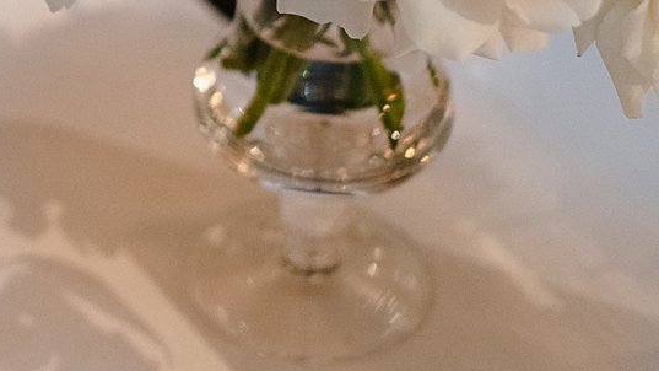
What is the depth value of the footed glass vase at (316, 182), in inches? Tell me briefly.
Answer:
Measured from the camera, the footed glass vase at (316, 182) is 37.2 in away.
